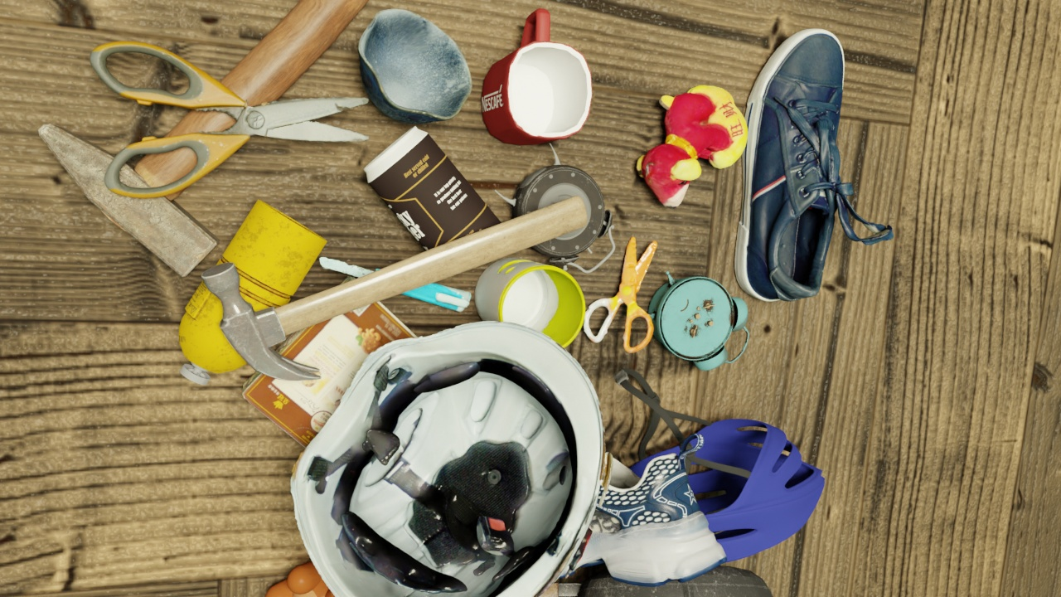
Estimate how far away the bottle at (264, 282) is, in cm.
67.3
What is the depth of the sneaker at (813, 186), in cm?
79.5
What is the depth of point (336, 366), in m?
0.706
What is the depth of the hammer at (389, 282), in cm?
66.8
